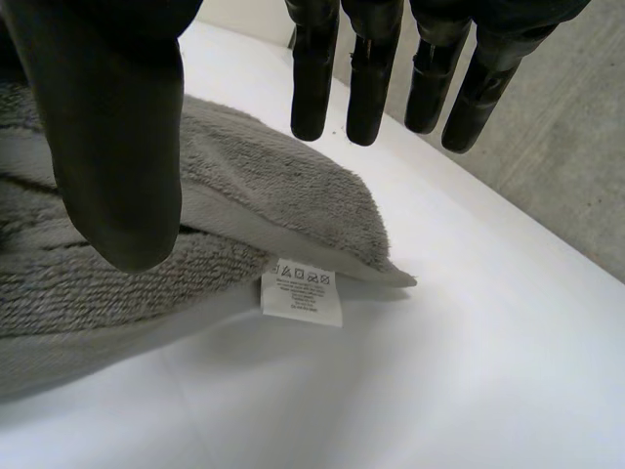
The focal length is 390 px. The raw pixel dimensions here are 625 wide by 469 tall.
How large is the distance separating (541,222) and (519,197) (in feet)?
0.151

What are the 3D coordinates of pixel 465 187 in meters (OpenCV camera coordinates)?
(0.218, -0.062, 0.536)

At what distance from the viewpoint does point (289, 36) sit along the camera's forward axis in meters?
0.854

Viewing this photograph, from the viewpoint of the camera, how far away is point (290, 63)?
0.742 meters

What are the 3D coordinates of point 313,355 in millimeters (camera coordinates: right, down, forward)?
(3, 65, 202)

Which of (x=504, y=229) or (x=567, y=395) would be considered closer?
(x=567, y=395)

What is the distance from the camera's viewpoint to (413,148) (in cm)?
59.4

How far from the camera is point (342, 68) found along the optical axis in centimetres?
77.9

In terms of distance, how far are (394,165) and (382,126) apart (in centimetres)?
15.9

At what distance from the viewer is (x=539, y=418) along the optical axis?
0.235 m

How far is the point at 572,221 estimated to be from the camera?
20.03 inches

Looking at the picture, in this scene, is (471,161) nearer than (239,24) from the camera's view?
Yes

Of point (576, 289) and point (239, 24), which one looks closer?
point (576, 289)

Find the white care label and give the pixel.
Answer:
[301, 289]

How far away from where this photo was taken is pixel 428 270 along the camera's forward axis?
1.048ft

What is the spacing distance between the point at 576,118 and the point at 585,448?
42.5 cm

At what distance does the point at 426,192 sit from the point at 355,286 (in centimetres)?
24.3

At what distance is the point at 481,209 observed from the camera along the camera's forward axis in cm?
49.2
